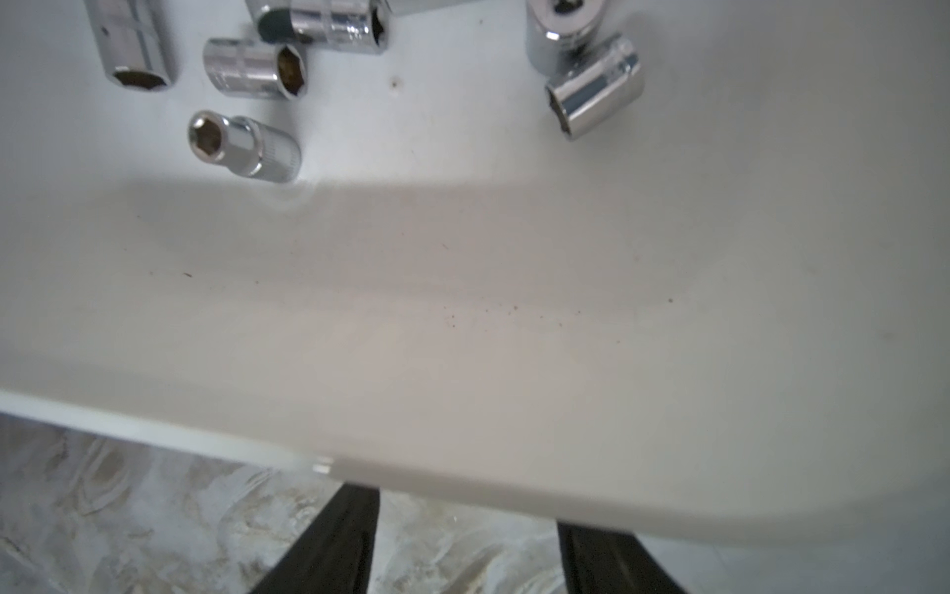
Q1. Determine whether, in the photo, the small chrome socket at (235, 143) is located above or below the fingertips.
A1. Above.

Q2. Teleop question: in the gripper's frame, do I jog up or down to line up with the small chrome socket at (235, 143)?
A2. Up.

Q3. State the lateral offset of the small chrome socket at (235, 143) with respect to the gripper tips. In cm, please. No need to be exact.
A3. Left 7 centimeters.

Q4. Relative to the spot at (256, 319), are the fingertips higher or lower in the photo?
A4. Lower.

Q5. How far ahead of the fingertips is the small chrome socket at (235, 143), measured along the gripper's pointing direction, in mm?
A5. 40 millimeters.

